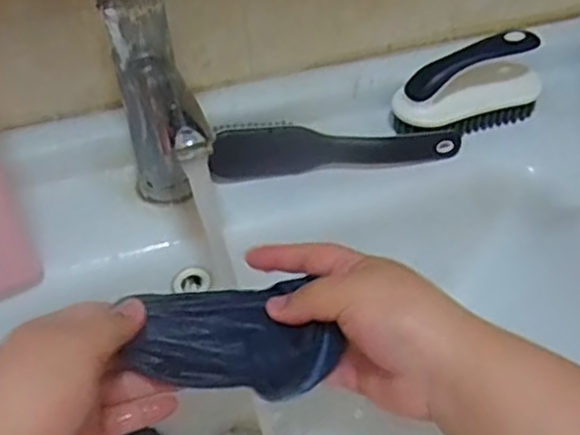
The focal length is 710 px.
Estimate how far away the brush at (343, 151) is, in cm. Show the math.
Opposite edges: (208, 158), (460, 133)
True size across the view ~ 19.7 cm
Size in the image = sqrt((460 - 208)**2 + (158 - 133)**2) = 253 px
Depth = focal length * true size / size in the image = 710 * 19.7 / 253 = 55.3 cm
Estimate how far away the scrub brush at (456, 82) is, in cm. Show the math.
Opposite edges: (391, 110), (540, 79)
True size across the view ~ 12.3 cm
Size in the image = sqrt((540 - 391)**2 + (110 - 79)**2) = 152 px
Depth = focal length * true size / size in the image = 710 * 12.3 / 152 = 57.5 cm
